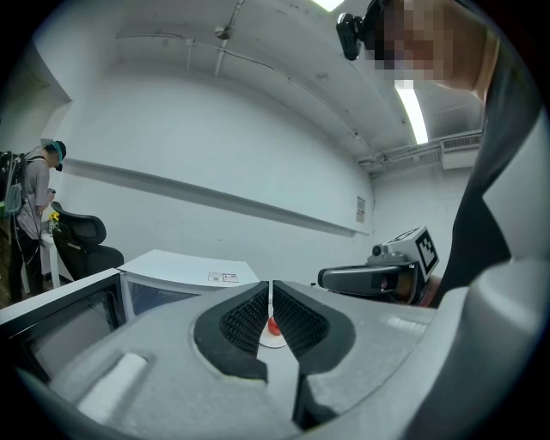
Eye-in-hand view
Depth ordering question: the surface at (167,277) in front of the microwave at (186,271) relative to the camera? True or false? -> true
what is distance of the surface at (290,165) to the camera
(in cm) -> Looks like 160.6 cm.
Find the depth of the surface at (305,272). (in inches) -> Close to 72.6 in.
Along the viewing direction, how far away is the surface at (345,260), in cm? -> Roughly 231.1 cm.
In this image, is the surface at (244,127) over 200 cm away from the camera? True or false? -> false
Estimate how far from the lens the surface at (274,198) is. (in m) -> 1.505 m, roughly.
